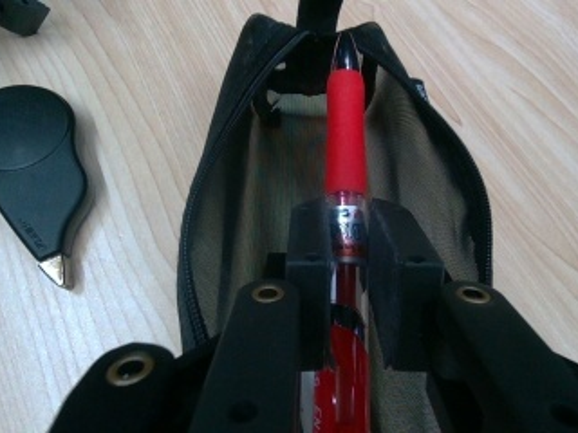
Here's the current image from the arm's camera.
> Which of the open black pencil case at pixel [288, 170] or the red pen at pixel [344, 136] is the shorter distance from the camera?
red pen
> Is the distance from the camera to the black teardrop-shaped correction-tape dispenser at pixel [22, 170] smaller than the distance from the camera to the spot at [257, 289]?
No.
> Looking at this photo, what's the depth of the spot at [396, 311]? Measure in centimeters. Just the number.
7.9
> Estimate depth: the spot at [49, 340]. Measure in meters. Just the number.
0.163
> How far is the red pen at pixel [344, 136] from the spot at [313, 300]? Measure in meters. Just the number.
0.071
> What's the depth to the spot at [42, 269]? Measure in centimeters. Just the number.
16.6
